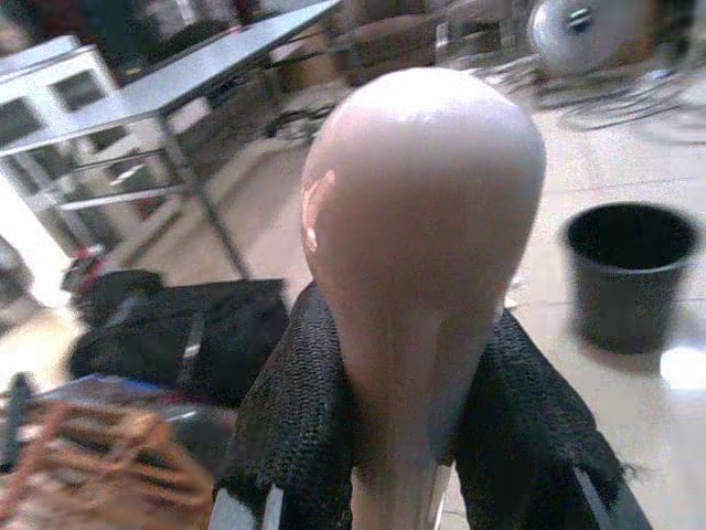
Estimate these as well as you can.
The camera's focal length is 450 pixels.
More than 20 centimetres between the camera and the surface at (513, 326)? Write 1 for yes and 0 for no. 0
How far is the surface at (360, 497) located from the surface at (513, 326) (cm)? 4.4 centimetres
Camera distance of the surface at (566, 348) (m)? 0.928 metres
